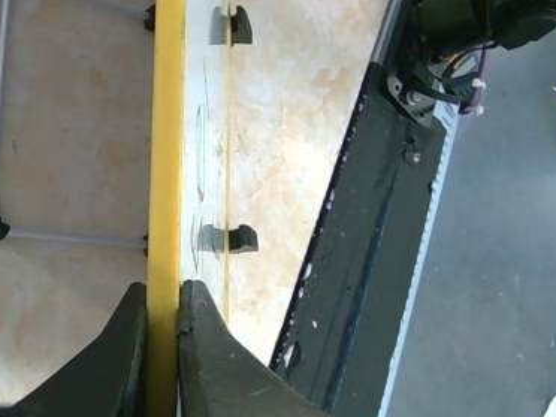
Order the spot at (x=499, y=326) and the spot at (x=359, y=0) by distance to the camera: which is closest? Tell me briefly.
Going with the spot at (x=359, y=0).

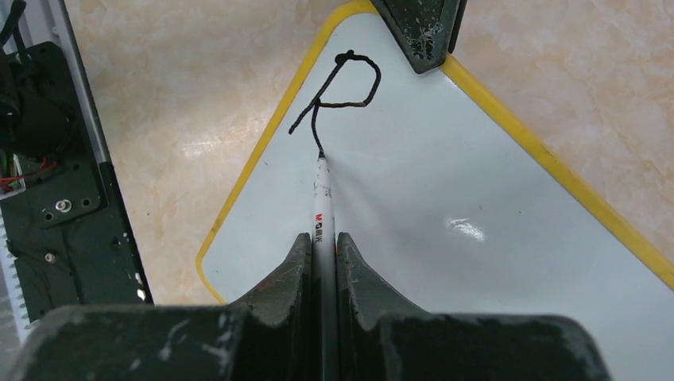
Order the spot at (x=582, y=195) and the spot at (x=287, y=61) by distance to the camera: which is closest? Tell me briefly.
Going with the spot at (x=582, y=195).

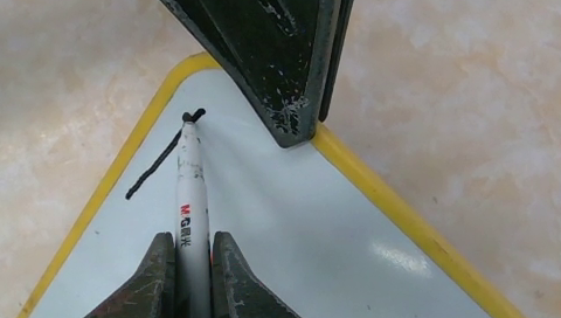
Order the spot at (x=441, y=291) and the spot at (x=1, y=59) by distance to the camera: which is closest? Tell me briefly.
Going with the spot at (x=441, y=291).

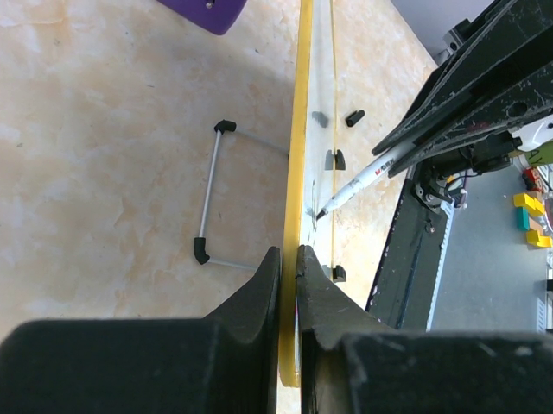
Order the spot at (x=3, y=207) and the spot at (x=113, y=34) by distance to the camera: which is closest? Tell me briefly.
Going with the spot at (x=3, y=207).

